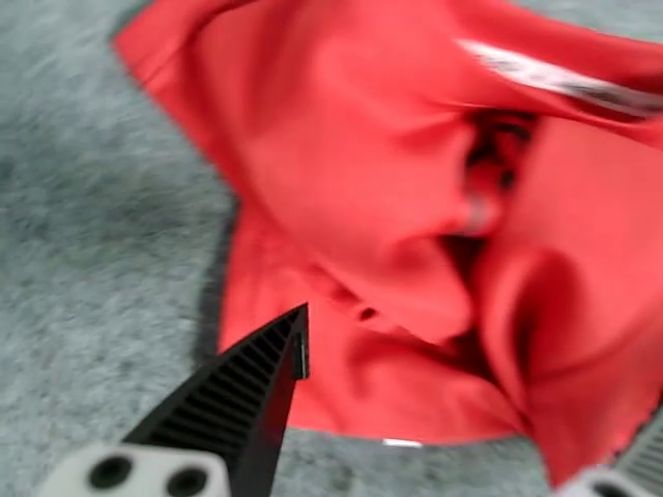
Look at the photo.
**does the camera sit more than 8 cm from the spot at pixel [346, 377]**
yes

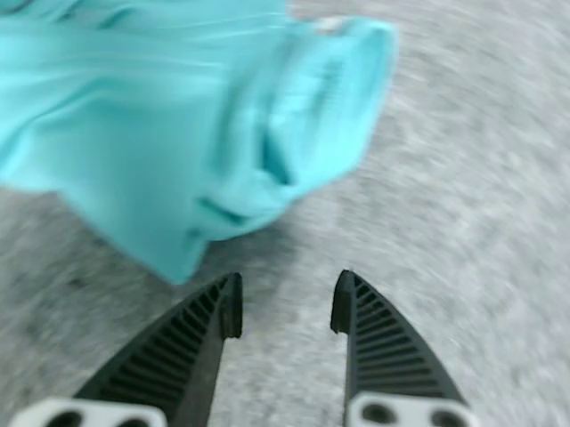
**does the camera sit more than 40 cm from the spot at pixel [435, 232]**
no

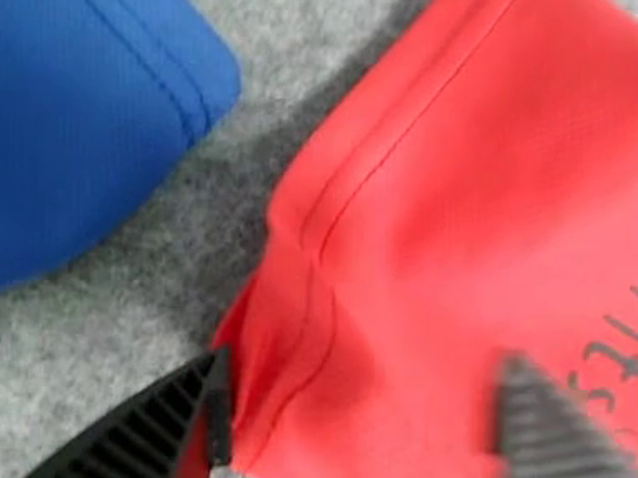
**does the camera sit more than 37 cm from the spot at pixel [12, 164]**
no

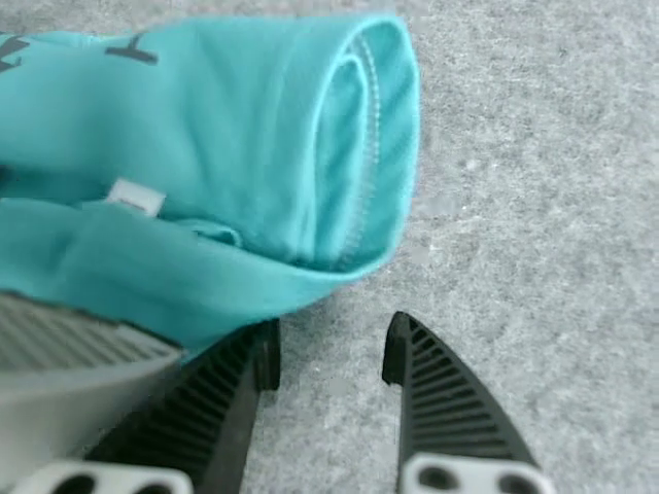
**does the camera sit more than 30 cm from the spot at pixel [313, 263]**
no

